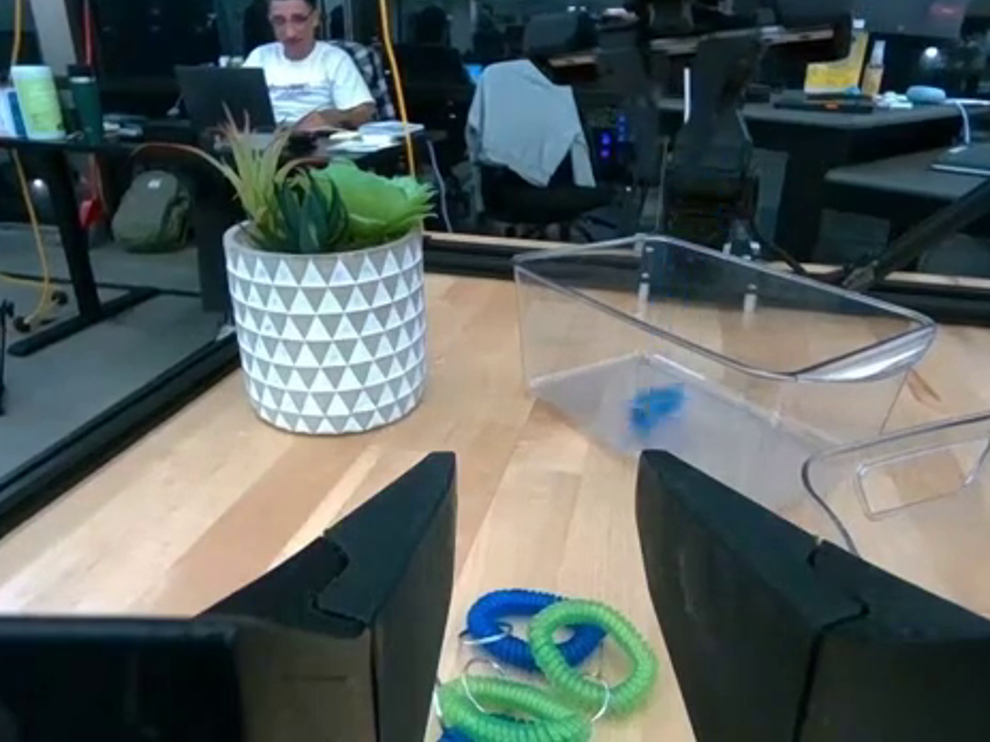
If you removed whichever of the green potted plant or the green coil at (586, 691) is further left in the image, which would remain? The green coil
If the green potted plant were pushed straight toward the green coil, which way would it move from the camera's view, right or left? Right
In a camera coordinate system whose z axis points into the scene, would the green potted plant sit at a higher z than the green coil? Yes
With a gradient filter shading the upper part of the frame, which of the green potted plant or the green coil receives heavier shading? The green potted plant
